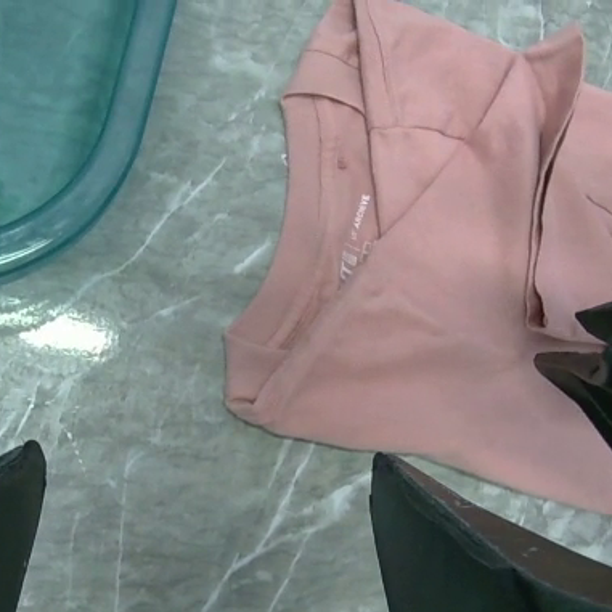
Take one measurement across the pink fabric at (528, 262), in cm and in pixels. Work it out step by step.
Physical span ≈ 23.4 cm
Endpoints: (477, 475), (582, 46)
Span in pixels = √((582 - 477)² + (475 - 46)²) = 442 px
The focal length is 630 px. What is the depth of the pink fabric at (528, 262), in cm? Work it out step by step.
Distance from the camera = focal length · physical span / span in pixels = 630 · 23.4 / 442 = 33.4 cm
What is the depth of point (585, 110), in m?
0.367
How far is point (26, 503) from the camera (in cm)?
13.8
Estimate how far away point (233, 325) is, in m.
0.319
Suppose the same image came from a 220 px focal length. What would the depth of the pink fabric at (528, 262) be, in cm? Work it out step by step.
Distance from the camera = focal length · physical span / span in pixels = 220 · 23.4 / 442 = 11.6 cm
